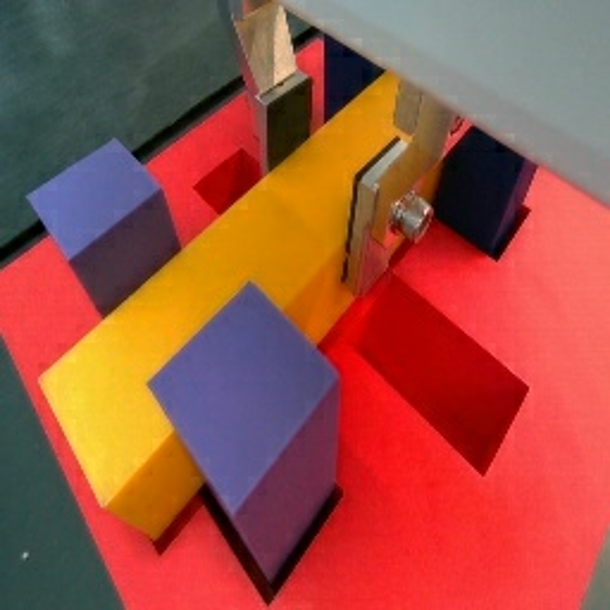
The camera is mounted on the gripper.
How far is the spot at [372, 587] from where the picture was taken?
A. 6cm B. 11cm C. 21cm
B

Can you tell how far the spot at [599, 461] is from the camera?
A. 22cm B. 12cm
B

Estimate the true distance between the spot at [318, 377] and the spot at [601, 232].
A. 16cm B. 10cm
A

